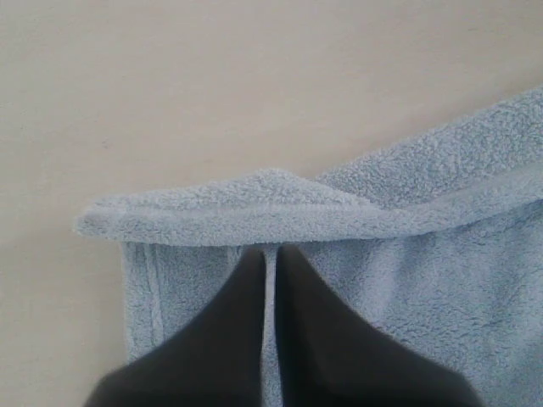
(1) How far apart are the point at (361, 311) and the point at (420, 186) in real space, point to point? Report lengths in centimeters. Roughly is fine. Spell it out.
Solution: eight centimetres
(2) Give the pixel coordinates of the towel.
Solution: (424, 280)
